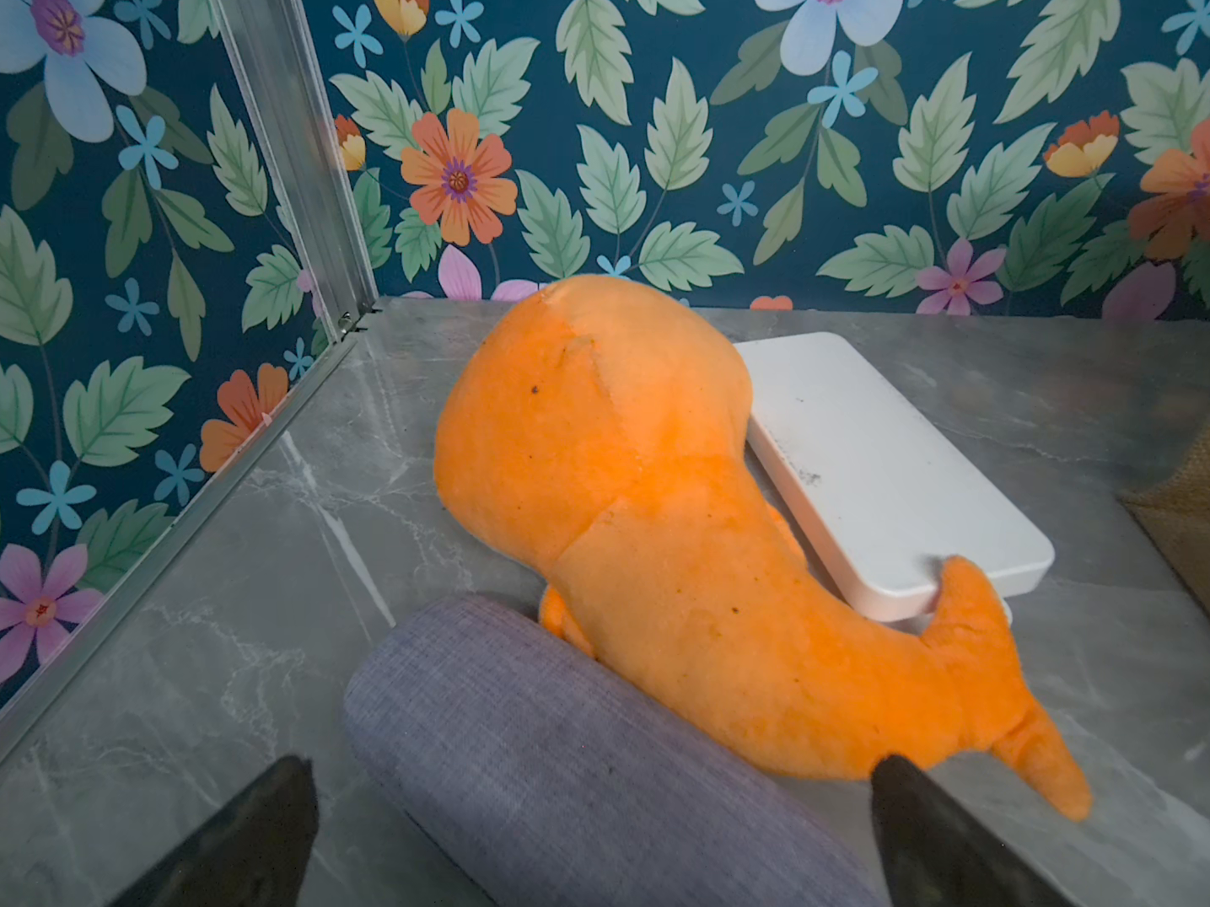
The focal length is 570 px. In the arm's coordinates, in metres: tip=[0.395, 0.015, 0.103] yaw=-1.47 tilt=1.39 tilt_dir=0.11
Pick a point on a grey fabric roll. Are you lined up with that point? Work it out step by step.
Grey fabric roll: at (562, 786)
Spot straight below the gripper: (607, 905)
Error right in the image ≈ -0.012 m
Error up in the image ≈ 0.024 m
Image right, in the arm's axes = (cos(yaw), sin(yaw)) = (cos(-1.47), sin(-1.47)) = (0.101, -0.995)
Image up, in the arm's axes = (-sin(yaw), cos(yaw)) = (0.995, 0.101)
Move = error right × image right + error up × image up = -0.012 × (0.101, -0.995) + 0.024 × (0.995, 0.101) = (0.023, 0.014) m
Goal = tip + move = (0.395, 0.015) + (0.023, 0.014) = (0.418, 0.029) m
Length of the move = √(0.023² + 0.014²) = 0.027 m
Lined up (within 0.02 m)? 0.027 ≥ 0.02, so no
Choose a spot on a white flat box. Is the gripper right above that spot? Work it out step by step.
White flat box: at (886, 469)
Spot straight below the gripper: (607, 905)
Error right in the image ≈ 0.102 m
Error up in the image ≈ 0.116 m
Image right, in the arm's axes = (cos(yaw), sin(yaw)) = (cos(-1.47), sin(-1.47)) = (0.101, -0.995)
Image up, in the arm's axes = (-sin(yaw), cos(yaw)) = (0.995, 0.101)
Move = error right × image right + error up × image up = 0.102 × (0.101, -0.995) + 0.116 × (0.995, 0.101) = (0.126, -0.090) m
Goal = tip + move = (0.395, 0.015) + (0.126, -0.090) = (0.521, -0.075) m
Length of the move = √(0.126² + (-0.090)²) = 0.155 m
Lined up (within 0.02 m)? 0.155 ≥ 0.02, so no
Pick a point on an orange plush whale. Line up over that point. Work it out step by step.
Orange plush whale: at (652, 524)
Spot straight below the gripper: (607, 905)
Error right in the image ≈ 0.015 m
Error up in the image ≈ 0.084 m
Image right, in the arm's axes = (cos(yaw), sin(yaw)) = (cos(-1.47), sin(-1.47)) = (0.101, -0.995)
Image up, in the arm's axes = (-sin(yaw), cos(yaw)) = (0.995, 0.101)
Move = error right × image right + error up × image up = 0.015 × (0.101, -0.995) + 0.084 × (0.995, 0.101) = (0.085, -0.006) m
Goal = tip + move = (0.395, 0.015) + (0.085, -0.006) = (0.480, 0.009) m
Length of the move = √(0.085² + (-0.006)²) = 0.085 m
Lined up to begin with (within 0.02 m)? 0.085 ≥ 0.02, so no
